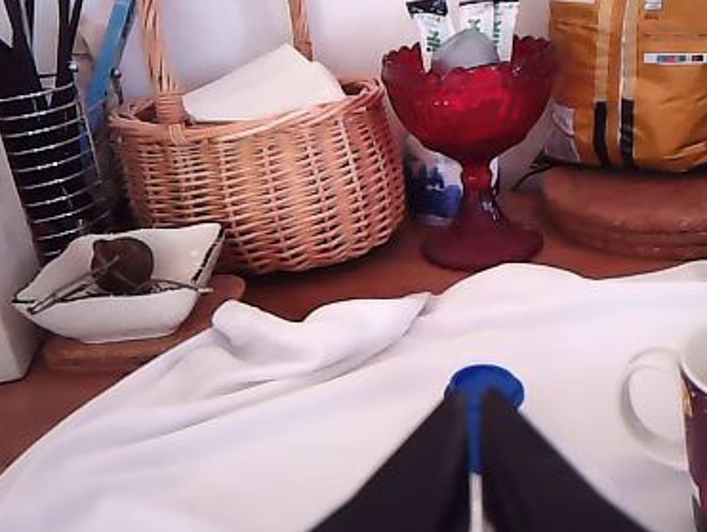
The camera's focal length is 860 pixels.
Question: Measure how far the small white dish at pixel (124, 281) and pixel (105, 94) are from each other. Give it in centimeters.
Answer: 22.0 centimeters

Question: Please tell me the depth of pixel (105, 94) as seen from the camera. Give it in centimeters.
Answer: 72.3 centimeters

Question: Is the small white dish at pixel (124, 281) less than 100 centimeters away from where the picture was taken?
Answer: yes

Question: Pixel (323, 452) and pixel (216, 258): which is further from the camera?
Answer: pixel (216, 258)

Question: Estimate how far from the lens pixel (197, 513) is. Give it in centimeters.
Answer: 40.9 centimeters

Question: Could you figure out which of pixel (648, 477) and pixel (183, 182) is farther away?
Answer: pixel (183, 182)

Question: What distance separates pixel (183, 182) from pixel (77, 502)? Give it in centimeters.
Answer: 26.3 centimeters

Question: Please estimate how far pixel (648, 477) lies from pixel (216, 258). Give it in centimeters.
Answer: 33.6 centimeters

